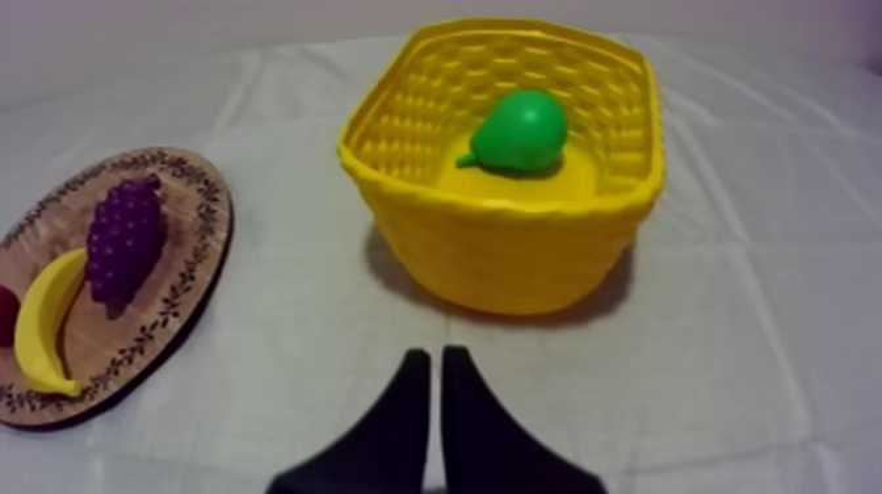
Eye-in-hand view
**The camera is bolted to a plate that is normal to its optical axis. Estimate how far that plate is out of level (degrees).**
42 deg

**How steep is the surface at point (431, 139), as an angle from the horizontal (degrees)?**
75 deg

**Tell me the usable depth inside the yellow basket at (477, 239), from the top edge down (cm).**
10 cm

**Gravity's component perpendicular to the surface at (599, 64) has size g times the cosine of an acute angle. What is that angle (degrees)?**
84 deg

